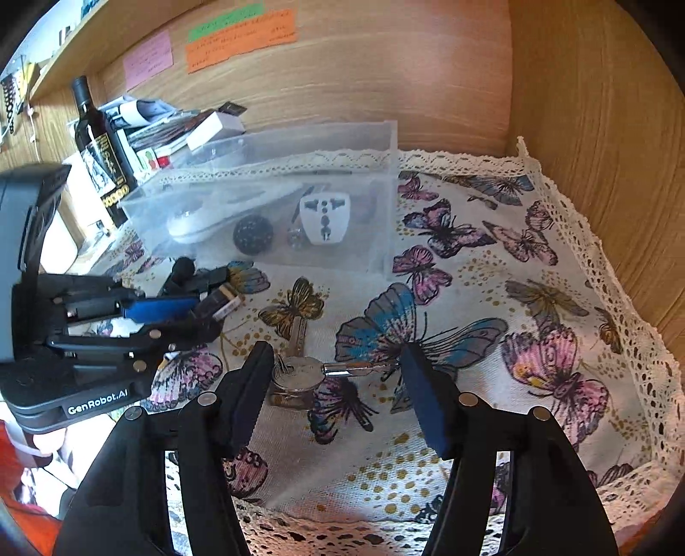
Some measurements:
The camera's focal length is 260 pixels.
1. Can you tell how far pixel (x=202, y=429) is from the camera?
57 mm.
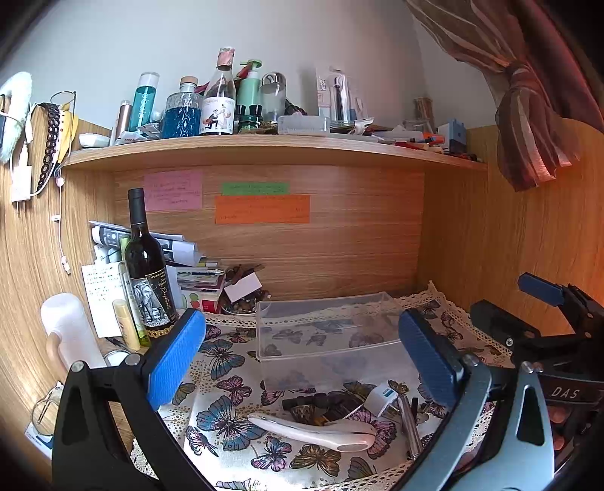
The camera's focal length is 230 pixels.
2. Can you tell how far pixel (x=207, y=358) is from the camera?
327 mm.
